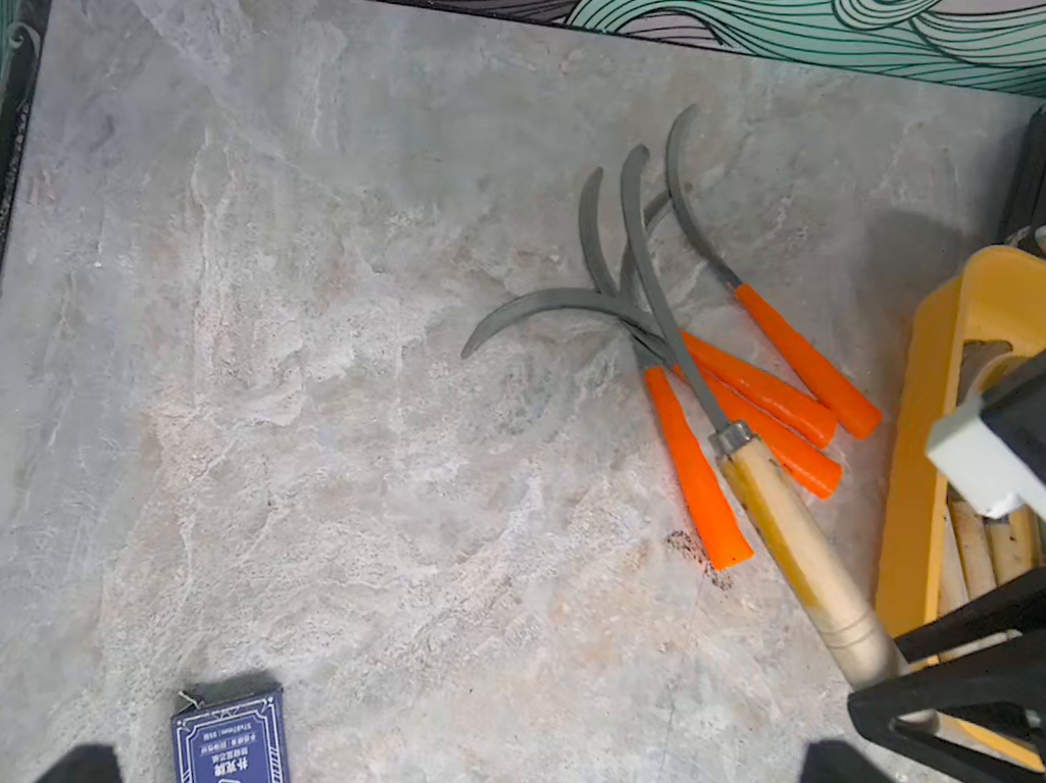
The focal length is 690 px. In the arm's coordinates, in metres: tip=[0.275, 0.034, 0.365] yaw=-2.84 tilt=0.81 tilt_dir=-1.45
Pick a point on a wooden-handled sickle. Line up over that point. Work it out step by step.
Wooden-handled sickle: pixel (779, 530)
Going straight down, the gripper lands at: (352, 653)
Error right in the picture ≈ 0.160 m
Error up in the picture ≈ 0.051 m
Picture right, in the arm's axes = (cos(yaw), sin(yaw)) = (cos(-2.84), sin(-2.84)) = (-0.955, -0.297)
Picture up, in the arm's axes = (-sin(yaw), cos(yaw)) = (0.297, -0.955)
Move = error right × picture right + error up × picture up = 0.160 × (-0.955, -0.297) + 0.051 × (0.297, -0.955) = (-0.138, -0.096) m
New position = tip + move = (0.275, 0.034) + (-0.138, -0.096) = (0.137, -0.062) m
Distance to move = √((-0.138)² + (-0.096)²) = 0.168 m
Lined up already (within 0.02 m)? 0.168 ≥ 0.02, so no
